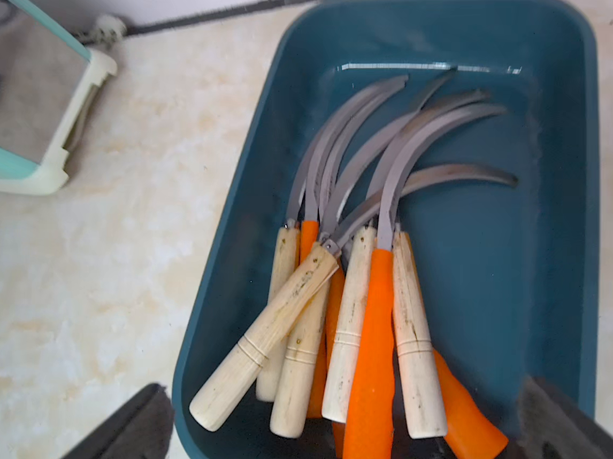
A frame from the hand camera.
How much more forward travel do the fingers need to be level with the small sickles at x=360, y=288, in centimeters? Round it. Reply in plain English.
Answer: The gripper's remaining advance to be level with the small sickles at x=360, y=288 is 15 centimeters.
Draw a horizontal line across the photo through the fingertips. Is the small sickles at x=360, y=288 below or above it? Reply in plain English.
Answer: The small sickles at x=360, y=288 appears above the fingertips in the photo.
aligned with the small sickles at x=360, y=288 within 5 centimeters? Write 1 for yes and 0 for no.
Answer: 0
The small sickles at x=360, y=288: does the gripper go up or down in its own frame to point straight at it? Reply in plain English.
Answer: For pointing at the small sickles at x=360, y=288, the required vertical shift in the gripper's frame is down.
